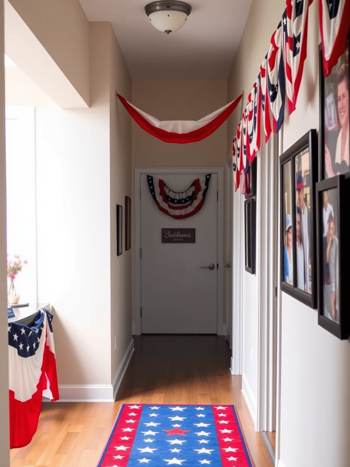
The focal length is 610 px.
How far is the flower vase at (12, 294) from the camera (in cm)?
468.8
